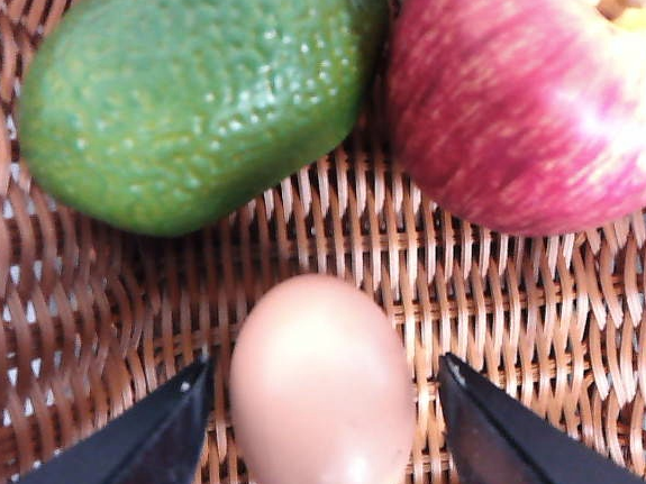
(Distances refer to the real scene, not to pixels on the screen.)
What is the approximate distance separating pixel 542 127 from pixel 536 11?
0.02 m

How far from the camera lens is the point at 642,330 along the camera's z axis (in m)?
0.14

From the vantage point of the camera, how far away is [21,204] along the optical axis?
11.1 cm

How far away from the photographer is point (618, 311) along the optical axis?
143mm

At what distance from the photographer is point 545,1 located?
78 millimetres

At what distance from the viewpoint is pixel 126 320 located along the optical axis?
137mm

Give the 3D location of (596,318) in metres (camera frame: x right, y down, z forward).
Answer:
(0.079, 0.022, 0.148)

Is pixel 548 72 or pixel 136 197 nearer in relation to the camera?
pixel 548 72

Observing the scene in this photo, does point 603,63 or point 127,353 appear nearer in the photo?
point 603,63

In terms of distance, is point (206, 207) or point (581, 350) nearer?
point (206, 207)

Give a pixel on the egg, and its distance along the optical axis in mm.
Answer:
[319,398], 108 mm

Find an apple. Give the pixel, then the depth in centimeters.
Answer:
[536,96], 8.0 centimeters

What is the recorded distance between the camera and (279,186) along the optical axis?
14.6 centimetres

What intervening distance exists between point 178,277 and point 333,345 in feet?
0.18

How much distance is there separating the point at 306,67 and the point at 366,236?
6.3 centimetres

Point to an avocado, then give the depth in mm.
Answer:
(193,96), 90 mm

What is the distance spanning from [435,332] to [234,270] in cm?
6.2

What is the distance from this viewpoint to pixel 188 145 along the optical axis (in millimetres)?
93

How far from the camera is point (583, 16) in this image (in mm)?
77

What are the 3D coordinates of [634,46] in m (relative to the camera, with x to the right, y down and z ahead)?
(0.048, -0.030, 0.078)
